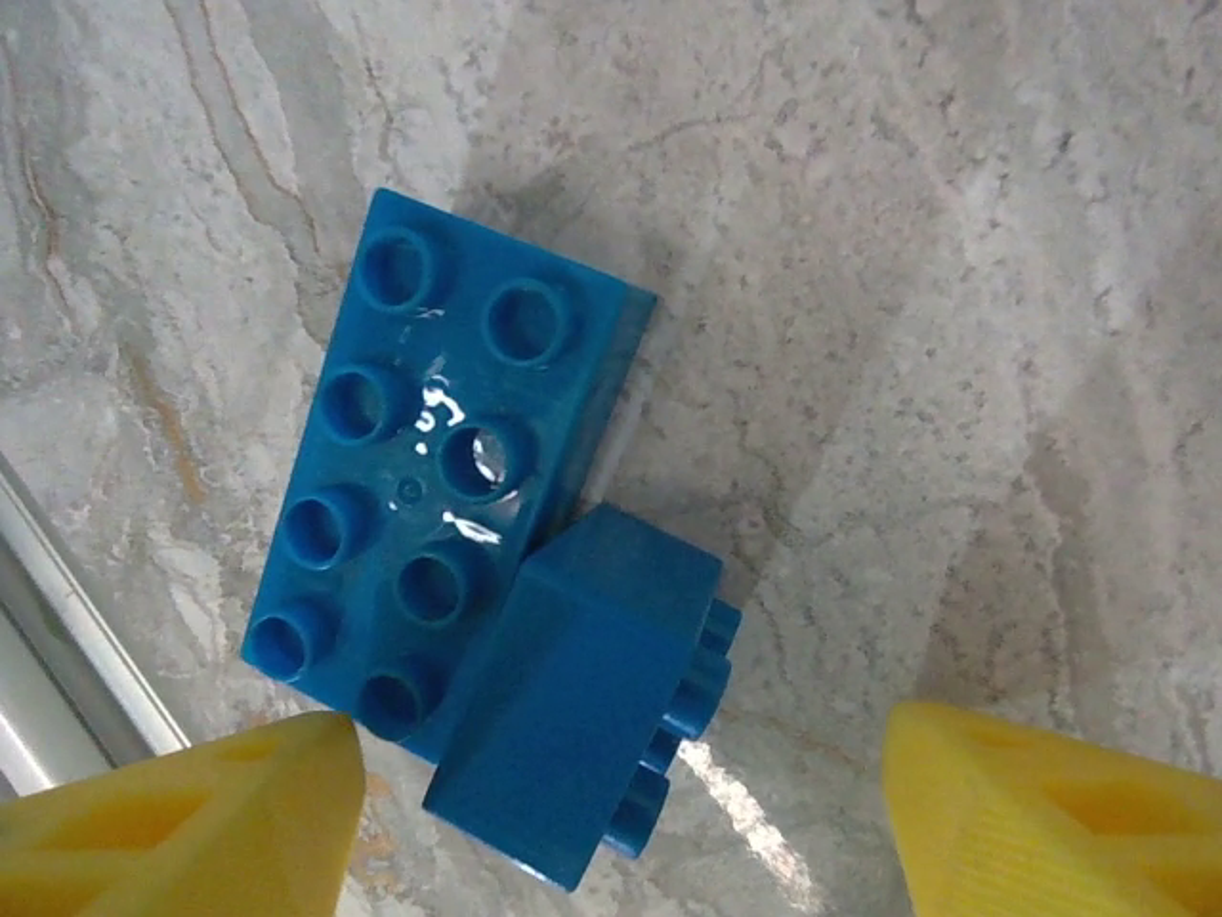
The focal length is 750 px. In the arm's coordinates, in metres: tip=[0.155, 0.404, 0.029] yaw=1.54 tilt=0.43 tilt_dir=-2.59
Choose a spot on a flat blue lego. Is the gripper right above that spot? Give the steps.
Flat blue lego: pixel (449, 480)
Going straight down, the gripper lands at: (622, 741)
Offset right in the image ≈ -0.016 m
Offset up in the image ≈ 0.035 m
Image right, in the arm's axes = (cos(yaw), sin(yaw)) = (cos(1.54), sin(1.54)) = (0.031, 1.000)
Image up, in the arm's axes = (-sin(yaw), cos(yaw)) = (-1.000, 0.031)
Move = offset right * image right + offset up * image up = -0.016 * (0.031, 1.000) + 0.035 * (-1.000, 0.031) = (-0.035, -0.015) m
New position = tip + move = (0.155, 0.404) + (-0.035, -0.015) = (0.120, 0.389) m
Distance to move = sqrt((-0.035)^2 + (-0.015)^2) = 0.038 m
Lined up (within 0.02 m)? 0.038 >= 0.02, so no
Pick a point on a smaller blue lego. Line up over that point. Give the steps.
Smaller blue lego: pixel (583, 717)
Going straight down, the gripper lands at: (622, 741)
Offset right in the image ≈ 0.001 m
Offset up in the image ≈ 0.012 m
Image right, in the arm's axes = (cos(yaw), sin(yaw)) = (cos(1.54), sin(1.54)) = (0.031, 1.000)
Image up, in the arm's axes = (-sin(yaw), cos(yaw)) = (-1.000, 0.031)
Move = offset right * image right + offset up * image up = 0.001 * (0.031, 1.000) + 0.012 * (-1.000, 0.031) = (-0.012, 0.001) m
New position = tip + move = (0.155, 0.404) + (-0.012, 0.001) = (0.143, 0.405) m
Distance to move = sqrt((-0.012)^2 + 0.001^2) = 0.012 m
Lined up to begin with (within 0.02 m)? 0.012 < 0.02, so yes
